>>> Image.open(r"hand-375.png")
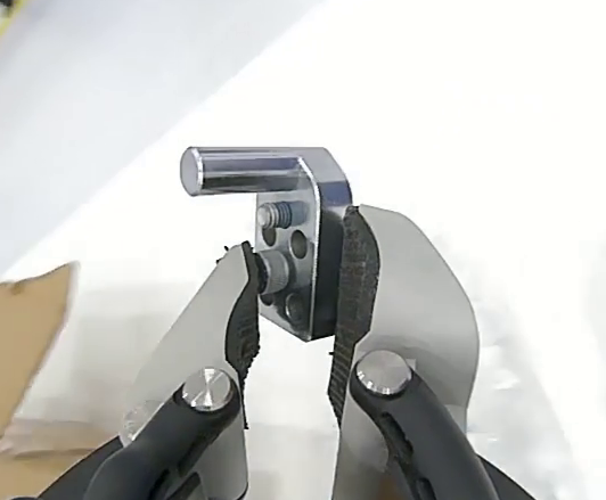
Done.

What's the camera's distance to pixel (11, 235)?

approximately 212.3 centimetres

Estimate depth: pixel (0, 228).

approximately 220.7 centimetres

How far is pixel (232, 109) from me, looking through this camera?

approximately 48.2 centimetres

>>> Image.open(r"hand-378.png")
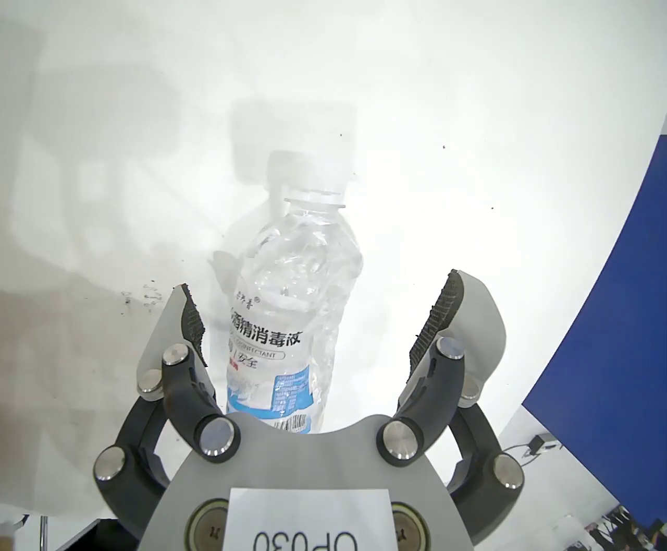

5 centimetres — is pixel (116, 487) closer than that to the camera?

no

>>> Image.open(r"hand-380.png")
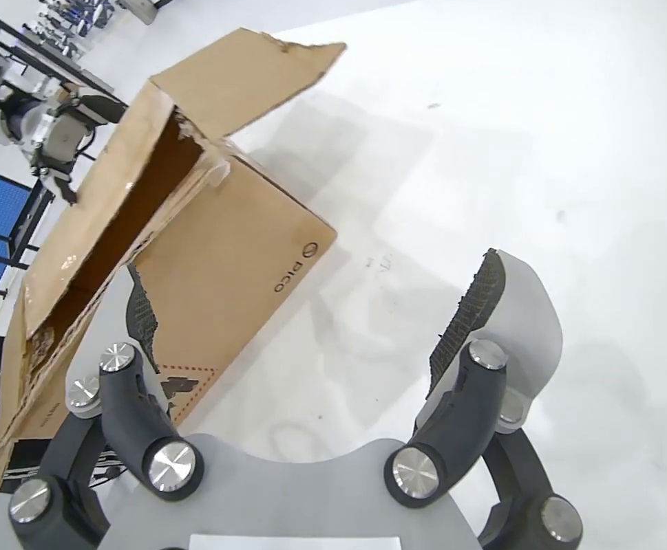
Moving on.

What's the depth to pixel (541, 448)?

approximately 21.0 centimetres

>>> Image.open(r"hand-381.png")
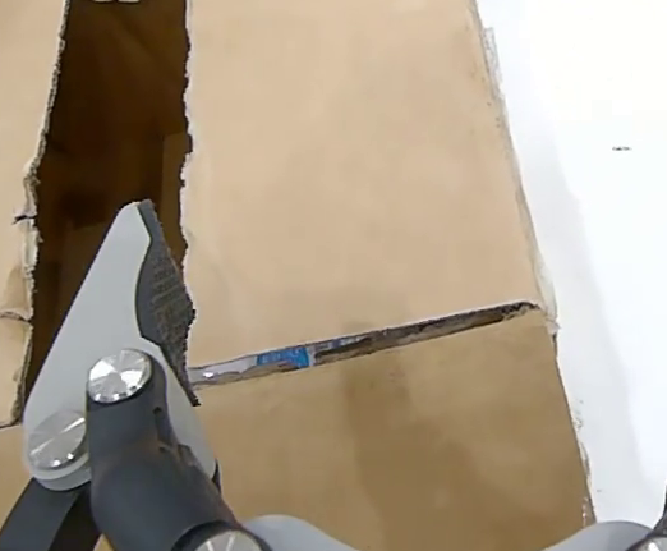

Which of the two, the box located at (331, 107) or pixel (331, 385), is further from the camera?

the box located at (331, 107)

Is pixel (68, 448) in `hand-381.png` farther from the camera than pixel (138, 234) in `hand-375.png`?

no

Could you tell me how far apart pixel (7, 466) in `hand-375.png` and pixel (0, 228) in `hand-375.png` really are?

approximately 222.3 centimetres

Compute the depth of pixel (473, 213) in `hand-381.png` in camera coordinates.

approximately 20.6 centimetres

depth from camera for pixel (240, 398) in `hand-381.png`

approximately 21.1 centimetres

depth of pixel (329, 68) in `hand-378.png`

approximately 12.9 centimetres

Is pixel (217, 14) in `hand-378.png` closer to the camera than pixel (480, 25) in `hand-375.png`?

yes

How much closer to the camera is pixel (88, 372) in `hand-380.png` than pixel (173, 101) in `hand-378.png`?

3.9 centimetres

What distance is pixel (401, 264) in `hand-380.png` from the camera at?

approximately 29.6 centimetres

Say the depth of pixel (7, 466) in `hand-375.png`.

approximately 28.0 centimetres

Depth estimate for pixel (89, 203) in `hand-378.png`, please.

approximately 13.3 centimetres

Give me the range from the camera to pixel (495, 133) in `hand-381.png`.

approximately 21.3 centimetres

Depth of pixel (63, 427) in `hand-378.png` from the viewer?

approximately 18.7 centimetres

